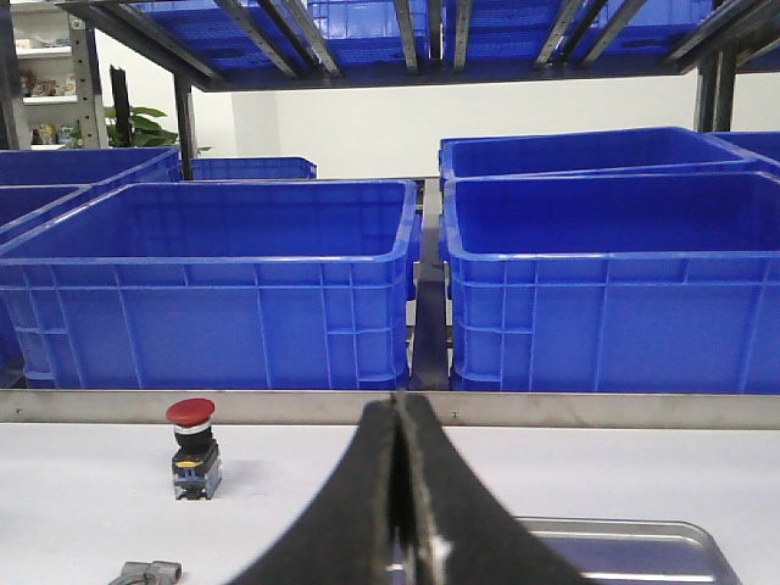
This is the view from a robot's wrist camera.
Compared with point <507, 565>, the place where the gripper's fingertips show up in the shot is higher.
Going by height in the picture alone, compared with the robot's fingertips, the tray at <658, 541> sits lower.
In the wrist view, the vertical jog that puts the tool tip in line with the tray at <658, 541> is 250 millimeters down.
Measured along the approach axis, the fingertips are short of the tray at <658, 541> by 235 millimeters.
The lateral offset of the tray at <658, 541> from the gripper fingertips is 185 millimeters to the right.
